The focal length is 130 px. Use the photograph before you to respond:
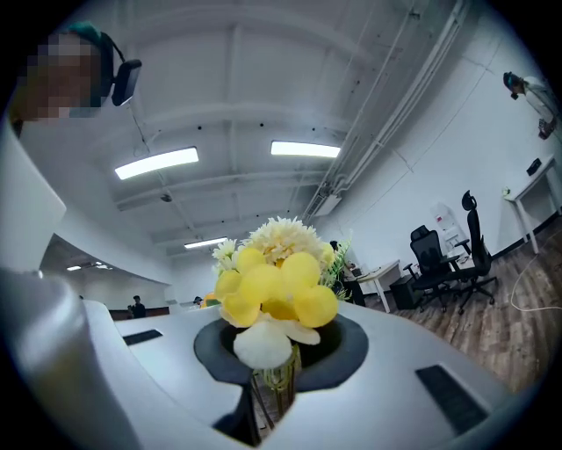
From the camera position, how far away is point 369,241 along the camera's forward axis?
3431 millimetres

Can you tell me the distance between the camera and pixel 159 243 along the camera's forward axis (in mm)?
3558

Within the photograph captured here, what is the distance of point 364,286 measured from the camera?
377.1 centimetres

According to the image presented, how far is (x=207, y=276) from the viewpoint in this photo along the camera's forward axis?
176.56 inches

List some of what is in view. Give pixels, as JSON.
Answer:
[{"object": "blooms", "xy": [275, 279]}, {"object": "stems", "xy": [278, 380]}]

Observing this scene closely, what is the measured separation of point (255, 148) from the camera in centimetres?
263.0

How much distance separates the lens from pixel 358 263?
12.682 feet

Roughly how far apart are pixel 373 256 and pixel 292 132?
3795 mm

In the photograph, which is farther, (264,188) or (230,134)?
(264,188)

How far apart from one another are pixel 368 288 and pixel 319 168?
159.83 inches

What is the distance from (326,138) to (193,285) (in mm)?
6333

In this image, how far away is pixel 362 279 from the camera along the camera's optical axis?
2554 millimetres

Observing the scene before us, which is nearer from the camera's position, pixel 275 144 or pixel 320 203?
pixel 275 144

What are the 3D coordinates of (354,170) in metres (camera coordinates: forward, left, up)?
(2.886, -1.723, 1.368)

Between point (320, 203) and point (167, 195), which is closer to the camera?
point (167, 195)

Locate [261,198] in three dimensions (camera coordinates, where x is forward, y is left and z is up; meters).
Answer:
(3.905, 0.659, 0.840)

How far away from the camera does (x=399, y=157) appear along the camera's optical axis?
2.21 metres

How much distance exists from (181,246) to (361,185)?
21.493 ft
